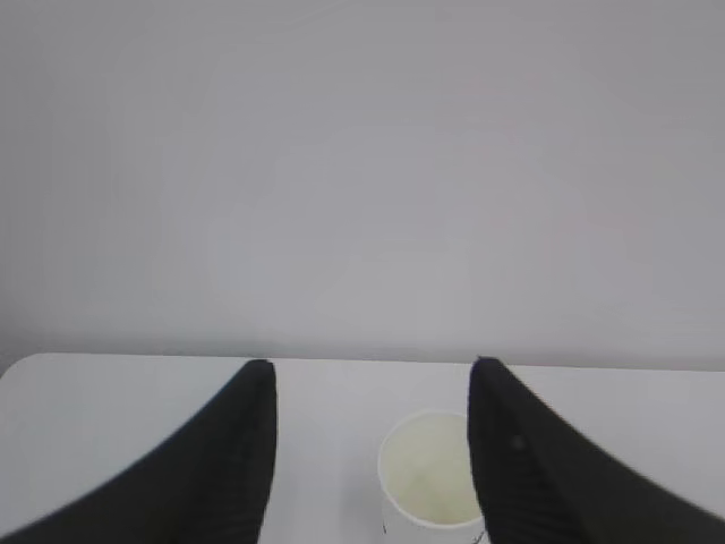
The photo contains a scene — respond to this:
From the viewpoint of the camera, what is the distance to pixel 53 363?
0.578 m

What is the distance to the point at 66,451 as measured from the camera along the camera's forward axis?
488 mm

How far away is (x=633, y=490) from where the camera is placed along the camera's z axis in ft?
0.232

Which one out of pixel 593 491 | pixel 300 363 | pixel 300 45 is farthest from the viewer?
pixel 300 363

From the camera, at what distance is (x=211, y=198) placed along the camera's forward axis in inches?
19.83

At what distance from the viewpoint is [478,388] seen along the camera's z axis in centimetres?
10.9

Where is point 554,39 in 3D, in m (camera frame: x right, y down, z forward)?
(0.143, -0.160, 0.420)

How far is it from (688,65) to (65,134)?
50.1 centimetres

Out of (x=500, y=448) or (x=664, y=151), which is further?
(x=664, y=151)

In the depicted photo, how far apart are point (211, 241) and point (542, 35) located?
0.336m

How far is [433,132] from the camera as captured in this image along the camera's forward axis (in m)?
0.464

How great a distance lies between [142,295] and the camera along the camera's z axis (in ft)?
1.871

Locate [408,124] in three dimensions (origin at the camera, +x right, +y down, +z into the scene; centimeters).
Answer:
(3.8, -10.7, 45.9)

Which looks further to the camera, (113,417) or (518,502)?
(113,417)

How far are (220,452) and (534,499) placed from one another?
45mm

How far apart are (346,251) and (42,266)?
11.69 inches

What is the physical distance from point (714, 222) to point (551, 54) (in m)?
0.236

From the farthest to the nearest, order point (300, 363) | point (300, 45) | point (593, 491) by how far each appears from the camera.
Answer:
point (300, 363) > point (300, 45) > point (593, 491)

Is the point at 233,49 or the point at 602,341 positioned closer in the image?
the point at 233,49

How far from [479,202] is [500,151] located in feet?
0.169

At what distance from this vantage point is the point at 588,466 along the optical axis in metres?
0.076

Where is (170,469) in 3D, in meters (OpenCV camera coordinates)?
(-0.026, 0.029, 0.075)

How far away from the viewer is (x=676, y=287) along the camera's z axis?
56.4 cm
